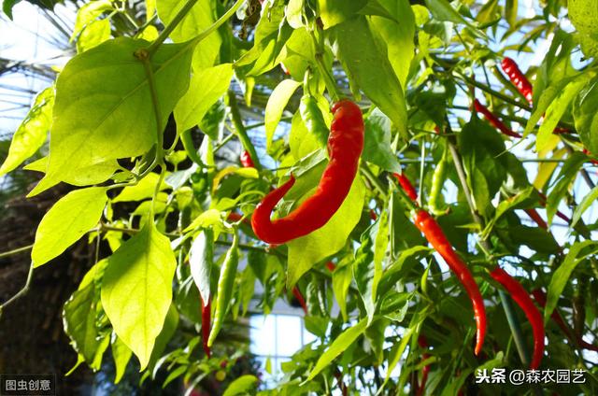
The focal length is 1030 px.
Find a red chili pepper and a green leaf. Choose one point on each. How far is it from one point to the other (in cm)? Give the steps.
Red chili pepper: pixel (326, 188), depth ≈ 54.8 cm
Green leaf: pixel (111, 108), depth ≈ 55.1 cm
Offset across the image ≈ 12.3 cm
Depth offset = 55.1 - 54.8 = 0.3 cm
Total distance = √(offset across the image² + depth offset²) = √(12.3² + 0.3²) = 12.3 cm
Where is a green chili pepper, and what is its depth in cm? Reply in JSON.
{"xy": [224, 289], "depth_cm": 75.2}
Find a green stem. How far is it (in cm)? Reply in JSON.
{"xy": [242, 129], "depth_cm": 79.7}
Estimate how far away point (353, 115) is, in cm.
57.5
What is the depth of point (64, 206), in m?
0.636
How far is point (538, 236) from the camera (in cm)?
98.2
